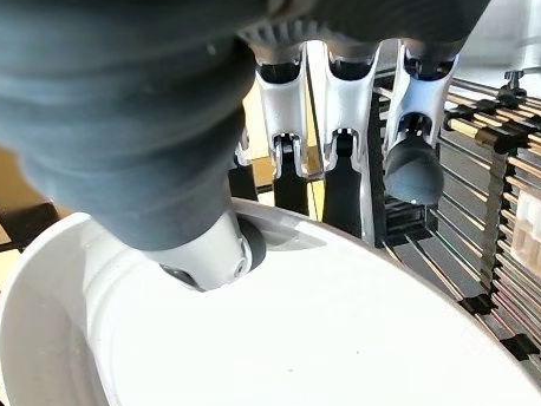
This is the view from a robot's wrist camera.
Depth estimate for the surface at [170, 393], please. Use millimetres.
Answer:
Roughly 164 mm
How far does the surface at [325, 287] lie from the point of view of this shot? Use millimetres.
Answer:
Roughly 118 mm
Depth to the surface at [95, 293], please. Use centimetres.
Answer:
Roughly 14.7 cm
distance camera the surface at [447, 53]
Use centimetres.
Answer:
Roughly 11.1 cm
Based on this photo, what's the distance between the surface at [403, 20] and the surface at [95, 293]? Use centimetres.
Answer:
Roughly 13.7 cm
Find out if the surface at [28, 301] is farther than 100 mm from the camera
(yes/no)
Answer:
Yes
